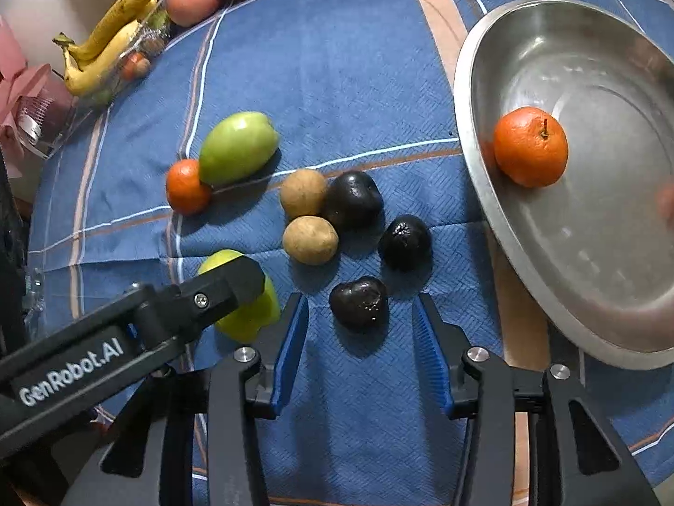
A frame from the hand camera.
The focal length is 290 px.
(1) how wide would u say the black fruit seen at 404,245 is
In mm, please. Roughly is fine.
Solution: 25
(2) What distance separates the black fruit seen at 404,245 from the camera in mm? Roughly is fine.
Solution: 123
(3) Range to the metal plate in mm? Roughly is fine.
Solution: 116
